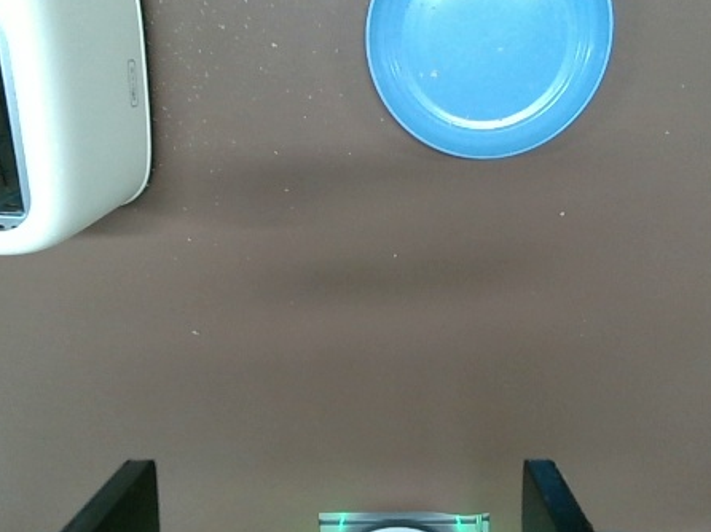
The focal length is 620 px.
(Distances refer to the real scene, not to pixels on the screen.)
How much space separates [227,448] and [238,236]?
0.251 m

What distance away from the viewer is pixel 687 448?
2.144 feet

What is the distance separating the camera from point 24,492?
73.8 cm

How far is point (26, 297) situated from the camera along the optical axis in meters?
0.637

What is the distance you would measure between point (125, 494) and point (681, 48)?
1.779ft

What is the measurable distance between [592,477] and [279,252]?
0.421 m

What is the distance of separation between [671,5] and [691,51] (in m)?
0.043

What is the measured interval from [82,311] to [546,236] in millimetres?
467

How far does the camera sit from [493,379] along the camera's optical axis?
2.090 feet

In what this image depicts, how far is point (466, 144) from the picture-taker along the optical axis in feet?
1.734

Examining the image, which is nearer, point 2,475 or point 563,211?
point 563,211

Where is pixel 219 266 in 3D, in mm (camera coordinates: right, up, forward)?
(-133, 0, 610)

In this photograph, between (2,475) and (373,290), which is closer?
(373,290)

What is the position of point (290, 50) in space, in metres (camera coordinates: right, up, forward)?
(-0.055, 0.186, 0.526)

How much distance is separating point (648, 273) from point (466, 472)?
29.1 centimetres

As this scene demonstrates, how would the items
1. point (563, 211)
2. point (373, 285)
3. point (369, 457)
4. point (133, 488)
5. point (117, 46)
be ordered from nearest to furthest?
point (133, 488) < point (117, 46) < point (563, 211) < point (373, 285) < point (369, 457)

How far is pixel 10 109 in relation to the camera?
39.7 centimetres

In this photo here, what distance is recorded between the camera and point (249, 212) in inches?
23.07

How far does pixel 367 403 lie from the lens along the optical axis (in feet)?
2.161

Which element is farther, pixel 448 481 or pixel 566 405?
pixel 448 481

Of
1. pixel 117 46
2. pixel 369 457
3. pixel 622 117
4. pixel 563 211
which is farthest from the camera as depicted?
pixel 369 457

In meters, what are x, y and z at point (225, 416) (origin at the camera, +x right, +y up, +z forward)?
(-0.139, -0.162, 0.677)

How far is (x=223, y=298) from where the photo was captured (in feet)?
2.043
